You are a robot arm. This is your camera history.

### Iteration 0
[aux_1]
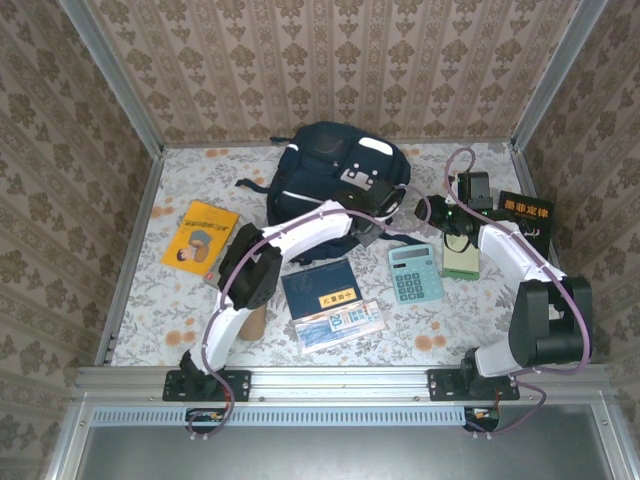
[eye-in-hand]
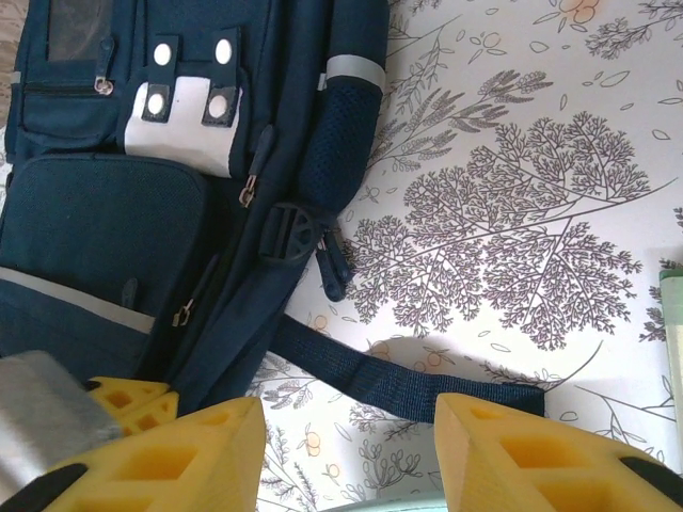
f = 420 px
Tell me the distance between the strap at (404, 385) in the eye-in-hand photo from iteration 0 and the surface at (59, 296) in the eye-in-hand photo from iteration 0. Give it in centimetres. 24.6 cm
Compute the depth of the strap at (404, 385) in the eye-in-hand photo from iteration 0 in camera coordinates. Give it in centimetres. 20.9 cm

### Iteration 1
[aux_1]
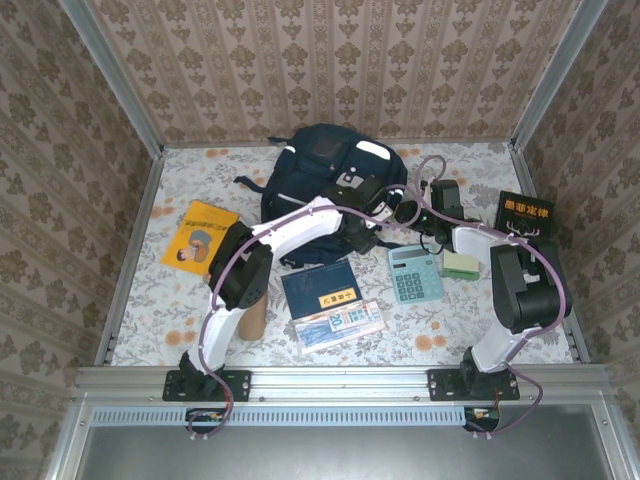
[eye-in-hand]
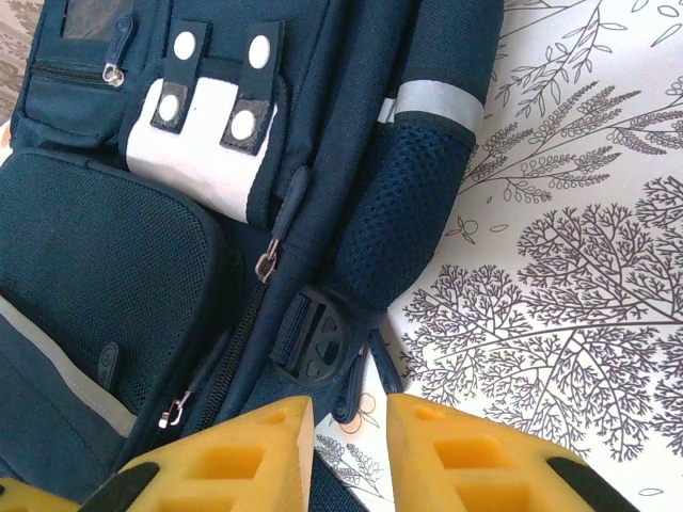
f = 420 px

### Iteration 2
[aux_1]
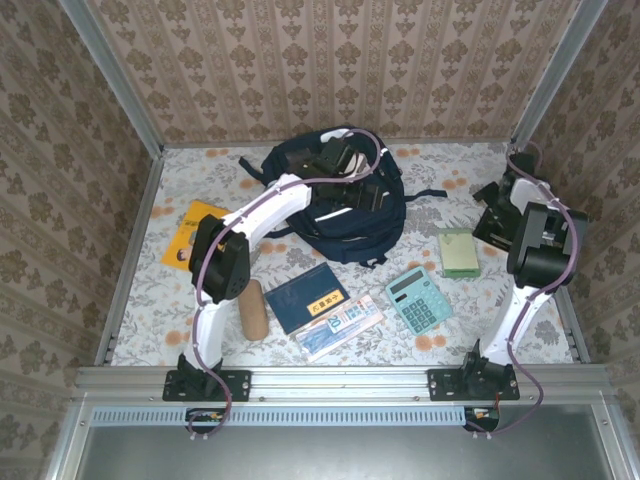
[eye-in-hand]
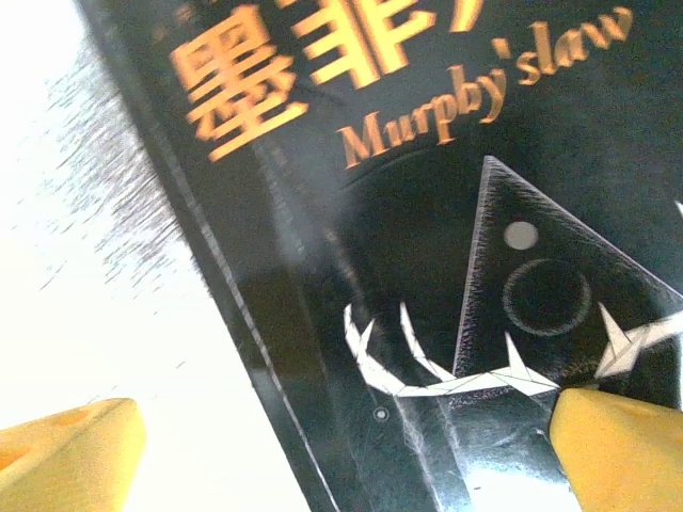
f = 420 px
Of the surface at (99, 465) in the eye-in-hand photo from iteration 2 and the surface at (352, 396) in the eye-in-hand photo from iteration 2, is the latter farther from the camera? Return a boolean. True
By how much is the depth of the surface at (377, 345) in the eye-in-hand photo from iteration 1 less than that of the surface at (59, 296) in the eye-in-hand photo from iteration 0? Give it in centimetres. 12.0 cm
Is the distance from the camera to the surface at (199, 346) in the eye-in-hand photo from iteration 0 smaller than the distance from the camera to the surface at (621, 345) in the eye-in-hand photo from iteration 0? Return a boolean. False
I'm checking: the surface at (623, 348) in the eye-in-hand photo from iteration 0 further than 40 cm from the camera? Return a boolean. False
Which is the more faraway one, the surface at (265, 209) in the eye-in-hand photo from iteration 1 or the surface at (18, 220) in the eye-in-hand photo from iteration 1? The surface at (18, 220) in the eye-in-hand photo from iteration 1
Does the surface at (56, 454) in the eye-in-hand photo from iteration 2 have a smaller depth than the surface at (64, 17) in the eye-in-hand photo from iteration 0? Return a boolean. True
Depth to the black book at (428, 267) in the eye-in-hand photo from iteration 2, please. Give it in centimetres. 10.0 cm
